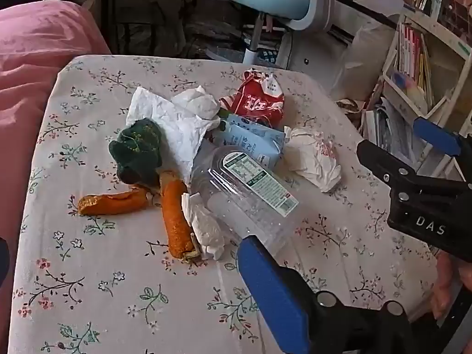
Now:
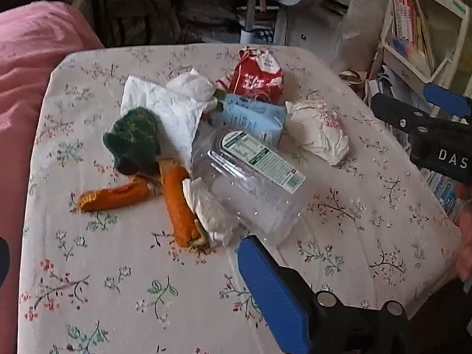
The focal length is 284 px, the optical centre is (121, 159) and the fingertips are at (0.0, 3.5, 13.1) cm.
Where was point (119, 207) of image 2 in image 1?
[117, 213]
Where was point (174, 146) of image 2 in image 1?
[175, 160]
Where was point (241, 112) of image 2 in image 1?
[242, 133]
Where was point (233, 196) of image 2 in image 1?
[228, 214]
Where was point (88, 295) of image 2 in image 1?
[82, 296]
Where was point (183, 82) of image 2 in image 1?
[189, 98]
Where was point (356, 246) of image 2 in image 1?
[339, 271]
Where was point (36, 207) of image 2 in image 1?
[35, 206]
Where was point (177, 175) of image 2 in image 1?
[176, 189]
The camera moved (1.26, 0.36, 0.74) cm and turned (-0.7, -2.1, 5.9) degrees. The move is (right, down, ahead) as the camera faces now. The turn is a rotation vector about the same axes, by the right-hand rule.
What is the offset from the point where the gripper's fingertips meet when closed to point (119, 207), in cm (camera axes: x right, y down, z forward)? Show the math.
In image 1: (117, 213)
Lens distortion: small
Without the rotation = (117, 213) rotated by (0.7, 2.1, -5.9) degrees = (133, 209)
Parallax in x = 133 - 119 = 14 px
Pixels from centre = 133 - 121 = 12 px
Depth = (focal length × move right - pixels from centre × move ahead) / parallax = (284 × 1.26 - 12 × 0.74) / 14 = (357.84 - 8.88) / 14 = 348.96 / 14 = 24.9 cm
Right of the camera = (x - centre x) × depth / focal length = (119 - 121) × 24.9 / 284 = -0.2 cm
Down from the camera = (y - centre y) × depth / focal length = (207 - 159) × 24.9 / 284 = 4.2 cm
Offset = (right, down, depth) - fingertips = (-0.2, 4.2, 24.9) - (0.0, 3.5, 13.1) = (-0.2, 0.7, 11.8) cm
Would closing now pinch that exact spot? no
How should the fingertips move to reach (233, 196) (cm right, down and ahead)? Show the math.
In image 1: (228, 214)
Lens distortion: small
Without the rotation = (228, 214) rotated by (0.7, 2.1, -5.9) degrees = (245, 199)
Parallax in x = 245 - 233 = 12 px
Pixels from centre = 245 - 121 = 124 px
Depth = (focal length × move right - pixels from centre × move ahead) / parallax = (284 × 1.26 - 124 × 0.74) / 12 = (357.84 - 91.76) / 12 = 266.08 / 12 = 22.2 cm
Right of the camera ≈ 9.3 cm
Down from the camera ≈ 3.1 cm
Offset = (right, down, depth) - fingertips = (9.3, 3.1, 22.2) - (0.0, 3.5, 13.1) = (9.3, -0.4, 9.1) cm
Would closing now pinch that exact spot? no
